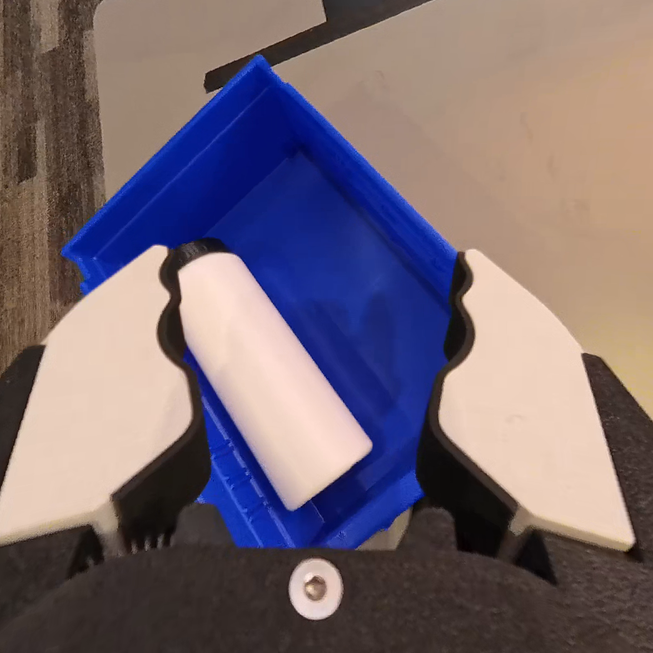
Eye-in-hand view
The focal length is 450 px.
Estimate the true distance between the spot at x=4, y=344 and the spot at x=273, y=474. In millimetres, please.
The distance is about 1558 millimetres.
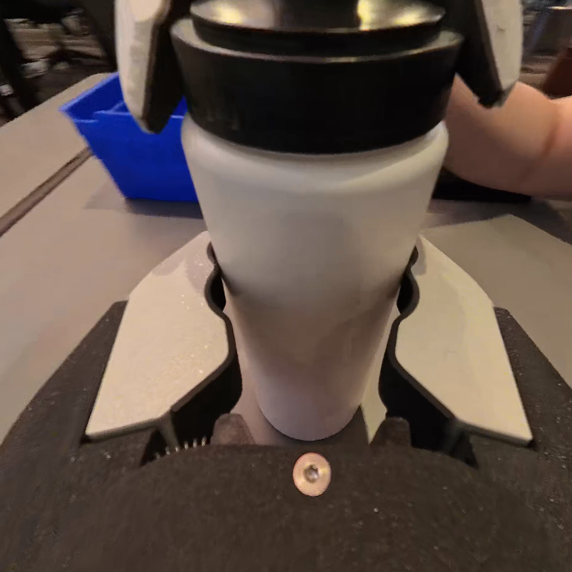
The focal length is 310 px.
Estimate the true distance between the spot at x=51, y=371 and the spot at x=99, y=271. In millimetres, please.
The distance is about 91 millimetres.
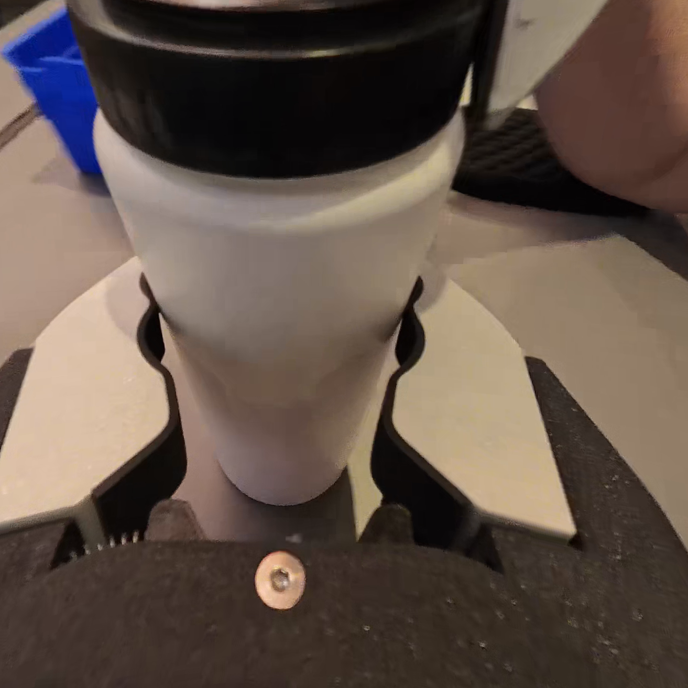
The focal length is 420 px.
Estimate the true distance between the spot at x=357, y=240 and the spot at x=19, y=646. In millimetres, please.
The distance is about 65 millimetres.
